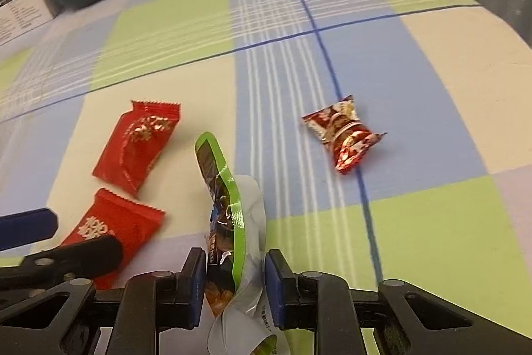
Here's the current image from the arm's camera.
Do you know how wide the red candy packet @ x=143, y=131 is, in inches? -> 1.4 inches
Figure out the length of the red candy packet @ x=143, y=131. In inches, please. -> 2.4 inches
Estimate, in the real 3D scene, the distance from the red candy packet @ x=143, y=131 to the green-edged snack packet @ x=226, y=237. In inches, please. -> 4.7 inches
